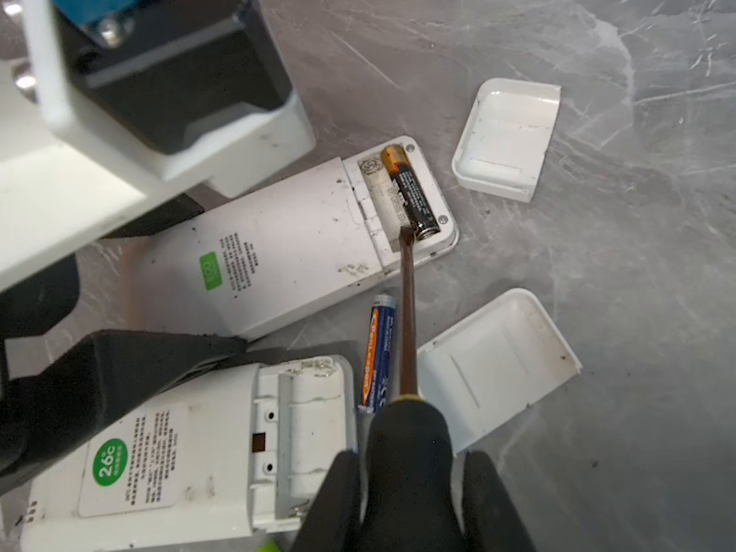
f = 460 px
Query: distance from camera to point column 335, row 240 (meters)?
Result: approximately 0.194 meters
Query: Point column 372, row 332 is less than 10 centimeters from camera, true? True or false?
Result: false
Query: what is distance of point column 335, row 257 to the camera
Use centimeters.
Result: approximately 19.2 centimeters
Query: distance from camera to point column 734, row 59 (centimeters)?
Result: approximately 18.7 centimeters
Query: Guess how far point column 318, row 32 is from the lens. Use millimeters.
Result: approximately 265 millimeters
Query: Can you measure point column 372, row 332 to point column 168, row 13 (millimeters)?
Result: approximately 136 millimeters
